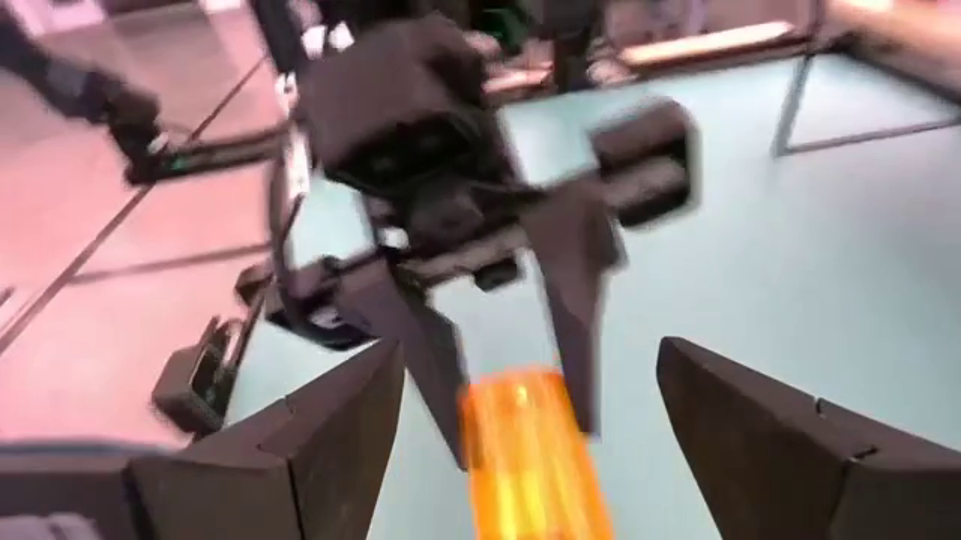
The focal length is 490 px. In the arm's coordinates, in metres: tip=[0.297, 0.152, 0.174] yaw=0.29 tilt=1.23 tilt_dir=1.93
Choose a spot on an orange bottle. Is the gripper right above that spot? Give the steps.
Orange bottle: pixel (526, 452)
Going straight down, the gripper lands at: (547, 448)
Gap right in the image ≈ -0.006 m
Gap up in the image ≈ 0.000 m
Image right, in the arm's axes = (cos(yaw), sin(yaw)) = (cos(0.29), sin(0.29)) = (0.958, 0.286)
Image up, in the arm's axes = (-sin(yaw), cos(yaw)) = (-0.286, 0.958)
Move = gap right × image right + gap up × image up = -0.006 × (0.958, 0.286) + 0.000 × (-0.286, 0.958) = (-0.006, -0.002) m
Goal = tip + move = (0.297, 0.152) + (-0.006, -0.002) = (0.291, 0.150) m
Distance to move = √((-0.006)² + (-0.002)²) = 0.006 m
Lined up (within 0.02 m)? 0.006 < 0.02, so yes
